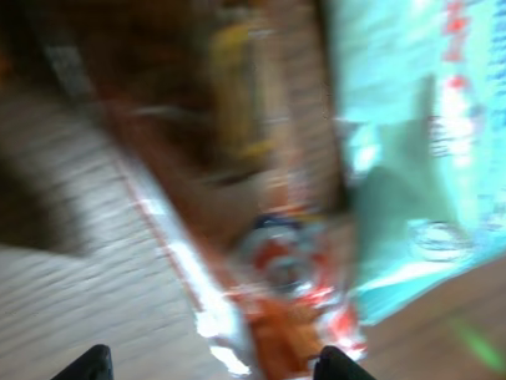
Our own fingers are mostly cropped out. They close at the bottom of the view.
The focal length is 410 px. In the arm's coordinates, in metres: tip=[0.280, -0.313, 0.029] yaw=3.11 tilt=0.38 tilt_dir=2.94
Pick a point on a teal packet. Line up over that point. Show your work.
Teal packet: pixel (470, 76)
Spot straight below the gripper: (164, 278)
Gap right in the picture ~ 0.066 m
Gap up in the picture ~ 0.061 m
Picture right, in the arm's axes = (cos(yaw), sin(yaw)) = (cos(3.11), sin(3.11)) = (-1.000, 0.032)
Picture up, in the arm's axes = (-sin(yaw), cos(yaw)) = (-0.032, -1.000)
Move = gap right * picture right + gap up * picture up = 0.066 * (-1.000, 0.032) + 0.061 * (-0.032, -1.000) = (-0.068, -0.059) m
Goal = tip + move = (0.280, -0.313) + (-0.068, -0.059) = (0.212, -0.372) m
Distance to move = sqrt((-0.068)**2 + (-0.059)**2) = 0.090 m
Lined up before moving (within 0.02 m)? 0.090 >= 0.02, so no
